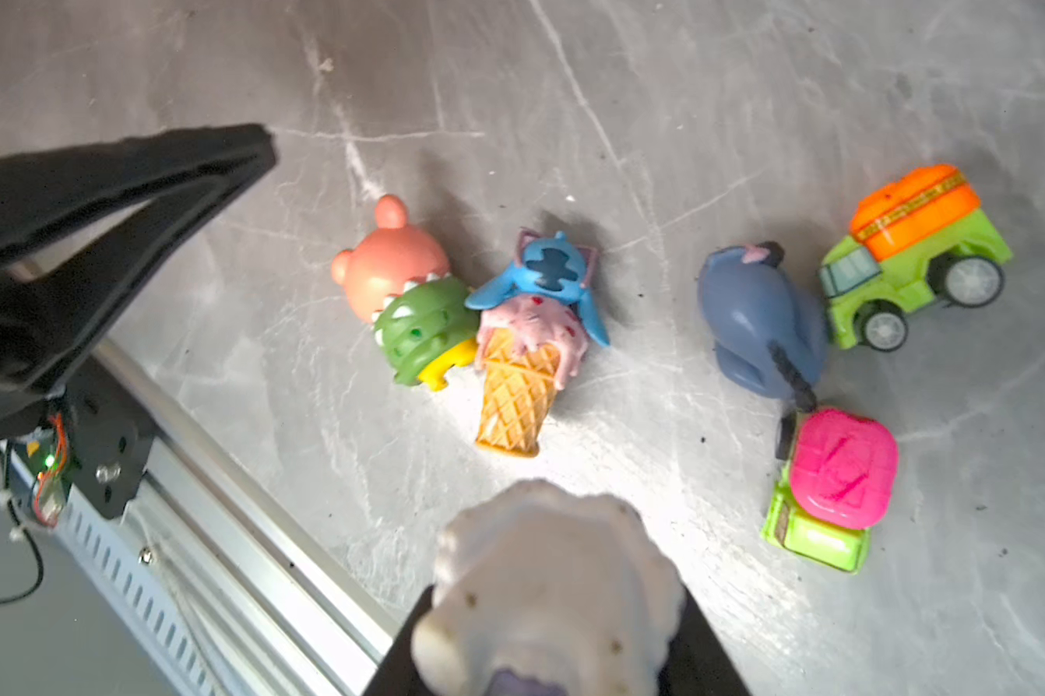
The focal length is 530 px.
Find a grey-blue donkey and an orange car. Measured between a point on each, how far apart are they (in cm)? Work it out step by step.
Grey-blue donkey: pixel (754, 321), depth ≈ 14.9 cm
Orange car: pixel (909, 256), depth ≈ 14.4 cm
Gap across the image ≈ 4.4 cm
Depth gap = 14.9 - 14.4 = 0.5 cm
Straight-line distance = √(gap across the image² + depth gap²) = √(4.4² + 0.5²) = 4.4 cm
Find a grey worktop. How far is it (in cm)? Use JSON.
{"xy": [1038, 652], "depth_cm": 15.8}
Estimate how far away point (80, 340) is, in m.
0.122
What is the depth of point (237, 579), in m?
0.290
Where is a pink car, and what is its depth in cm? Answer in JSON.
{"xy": [839, 481], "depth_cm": 14.5}
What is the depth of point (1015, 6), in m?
0.151
